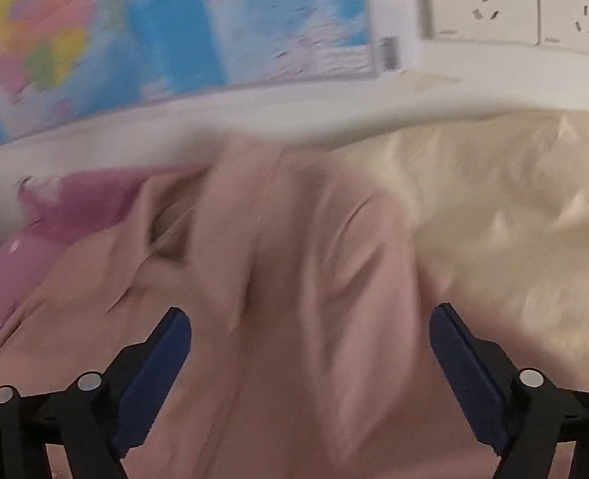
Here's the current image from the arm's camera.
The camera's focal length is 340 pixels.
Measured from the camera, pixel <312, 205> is 253 millimetres away.
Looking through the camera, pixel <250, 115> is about 322 millimetres away.
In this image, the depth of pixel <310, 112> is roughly 300 millimetres.
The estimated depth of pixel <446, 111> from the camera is 256 millimetres.
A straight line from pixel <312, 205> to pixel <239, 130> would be 140 millimetres long.
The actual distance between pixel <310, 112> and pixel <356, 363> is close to 218 millimetres.
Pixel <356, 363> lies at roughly 209 millimetres from the camera.
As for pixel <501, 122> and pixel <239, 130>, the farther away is pixel <239, 130>.
